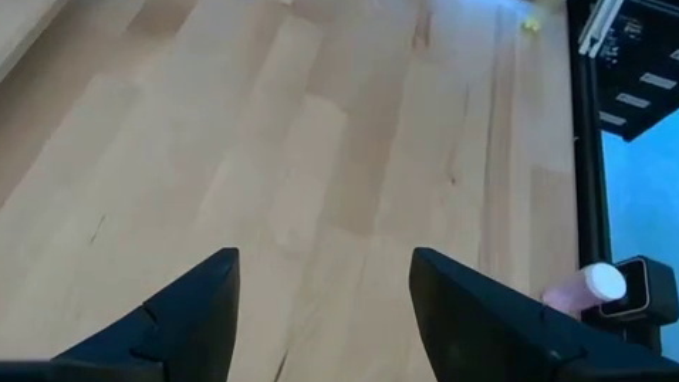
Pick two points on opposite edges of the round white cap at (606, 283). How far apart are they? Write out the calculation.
Physical size ≈ 2.7 cm
Edges: (597, 265), (614, 300)
Size in the image = √((614 - 597)² + (300 - 265)²) = 39 px
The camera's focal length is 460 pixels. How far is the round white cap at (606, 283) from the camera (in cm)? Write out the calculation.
Distance = focal length · physical size / size in the image = 460 · 2.7 / 39 = 31.8 cm
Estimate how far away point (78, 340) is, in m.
0.32
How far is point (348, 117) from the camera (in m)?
0.45
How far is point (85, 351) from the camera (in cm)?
6.1
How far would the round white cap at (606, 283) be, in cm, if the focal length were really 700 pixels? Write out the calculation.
Distance = focal length · physical size / size in the image = 700 · 2.7 / 39 = 48.5 cm
